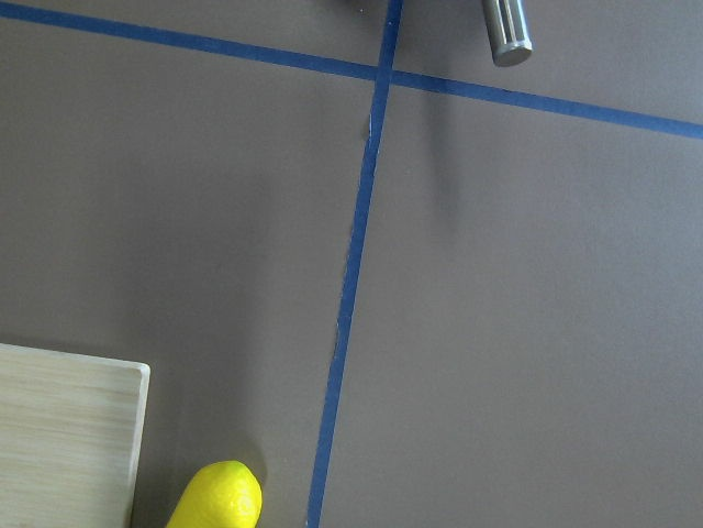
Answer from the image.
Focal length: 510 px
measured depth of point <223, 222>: 359 millimetres.
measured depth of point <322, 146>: 361 millimetres.
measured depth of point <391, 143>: 364 millimetres.
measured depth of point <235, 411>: 362 millimetres.
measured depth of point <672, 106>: 376 millimetres.
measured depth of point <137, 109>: 354 millimetres.
